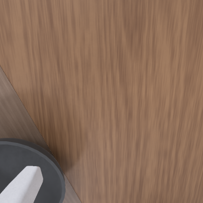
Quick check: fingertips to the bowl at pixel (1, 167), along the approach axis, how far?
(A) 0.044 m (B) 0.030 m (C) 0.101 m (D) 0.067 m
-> (D) 0.067 m
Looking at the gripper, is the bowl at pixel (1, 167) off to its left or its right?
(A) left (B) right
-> (A) left
